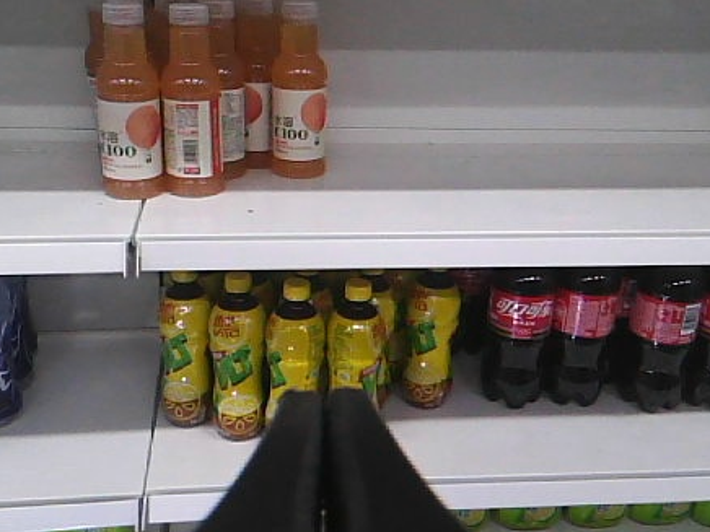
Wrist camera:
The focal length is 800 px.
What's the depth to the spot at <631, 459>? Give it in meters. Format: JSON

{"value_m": 0.974}

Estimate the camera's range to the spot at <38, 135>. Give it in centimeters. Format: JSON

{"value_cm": 102.4}

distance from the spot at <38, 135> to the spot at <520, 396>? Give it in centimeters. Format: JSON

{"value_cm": 70.2}

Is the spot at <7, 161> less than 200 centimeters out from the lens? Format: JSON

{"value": true}

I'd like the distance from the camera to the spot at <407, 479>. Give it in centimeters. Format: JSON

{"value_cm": 9.1}

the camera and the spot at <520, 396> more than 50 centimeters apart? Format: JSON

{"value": true}

